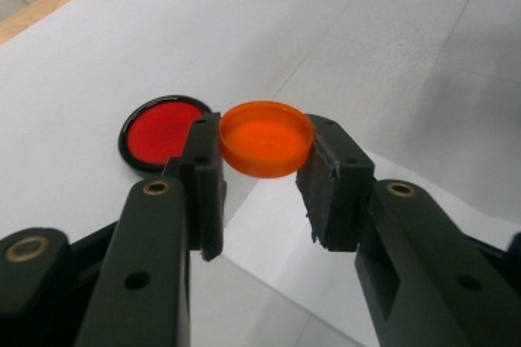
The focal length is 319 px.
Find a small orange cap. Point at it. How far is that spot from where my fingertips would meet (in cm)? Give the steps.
Where the fingertips would meet: pixel (254, 157), depth ≈ 10.8 cm
Small orange cap: pixel (266, 138), depth ≈ 8.5 cm
Ahead = object depth - fingertip depth = 8.5 - 10.8 = -2.3 cm
Right of the fingertips ≈ 0.2 cm
Down from the fingertips ≈ -0.4 cm
Total distance = sqrt(ahead^2 + right^2 + down^2) = sqrt((-2.3)^2 + 0.2^2 + (-0.4)^2) = 2.3 cm
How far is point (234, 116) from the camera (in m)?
0.090
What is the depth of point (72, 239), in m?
0.195
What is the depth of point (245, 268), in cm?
17.1
